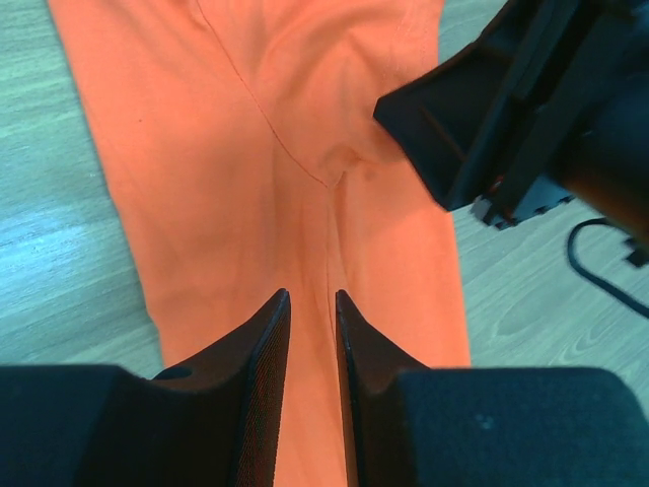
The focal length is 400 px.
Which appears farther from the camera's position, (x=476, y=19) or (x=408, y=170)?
(x=476, y=19)

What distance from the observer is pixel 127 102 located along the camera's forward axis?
0.189m

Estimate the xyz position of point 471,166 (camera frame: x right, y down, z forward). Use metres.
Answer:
(0.056, -0.032, 0.153)

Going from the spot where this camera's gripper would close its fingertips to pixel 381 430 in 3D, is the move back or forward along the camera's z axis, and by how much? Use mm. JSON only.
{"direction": "back", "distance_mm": 103}

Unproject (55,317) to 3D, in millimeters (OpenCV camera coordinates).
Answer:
(-126, 32, 182)

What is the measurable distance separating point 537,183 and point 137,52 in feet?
0.614

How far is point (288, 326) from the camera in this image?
0.139 meters

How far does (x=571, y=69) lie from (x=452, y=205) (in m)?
0.066

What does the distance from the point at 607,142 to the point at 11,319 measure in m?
0.241

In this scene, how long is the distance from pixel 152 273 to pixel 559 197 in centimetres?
18.8

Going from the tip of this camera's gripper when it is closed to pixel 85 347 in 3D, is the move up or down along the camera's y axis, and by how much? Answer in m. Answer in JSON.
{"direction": "down", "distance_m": 0.029}

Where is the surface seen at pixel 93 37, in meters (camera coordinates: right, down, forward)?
(-0.107, -0.097, 0.181)

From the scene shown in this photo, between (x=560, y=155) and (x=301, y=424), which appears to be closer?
(x=560, y=155)

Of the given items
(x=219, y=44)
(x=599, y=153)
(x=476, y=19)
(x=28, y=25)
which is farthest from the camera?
(x=476, y=19)

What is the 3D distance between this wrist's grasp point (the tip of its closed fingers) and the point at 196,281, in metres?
0.087

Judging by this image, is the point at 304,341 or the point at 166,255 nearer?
the point at 166,255

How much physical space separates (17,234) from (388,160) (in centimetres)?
20.3

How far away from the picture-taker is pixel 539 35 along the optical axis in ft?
0.388

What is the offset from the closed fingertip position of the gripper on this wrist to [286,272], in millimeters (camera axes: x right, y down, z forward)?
(-17, -5, 81)

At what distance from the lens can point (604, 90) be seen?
116mm

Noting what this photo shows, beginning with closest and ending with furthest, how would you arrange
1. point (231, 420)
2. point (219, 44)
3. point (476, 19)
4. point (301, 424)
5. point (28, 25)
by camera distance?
1. point (231, 420)
2. point (28, 25)
3. point (219, 44)
4. point (301, 424)
5. point (476, 19)

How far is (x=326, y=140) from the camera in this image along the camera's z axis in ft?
0.784

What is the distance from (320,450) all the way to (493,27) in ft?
0.796

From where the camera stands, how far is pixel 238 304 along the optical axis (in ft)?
0.720

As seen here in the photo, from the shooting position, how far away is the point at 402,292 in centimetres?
26.5

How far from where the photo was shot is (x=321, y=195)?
0.239 meters

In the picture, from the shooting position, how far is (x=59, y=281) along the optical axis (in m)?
0.182
